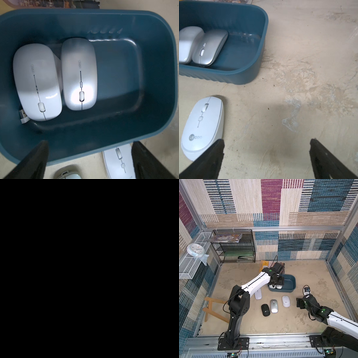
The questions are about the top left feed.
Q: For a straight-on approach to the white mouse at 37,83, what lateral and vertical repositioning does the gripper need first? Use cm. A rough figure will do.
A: left: 7 / up: 2
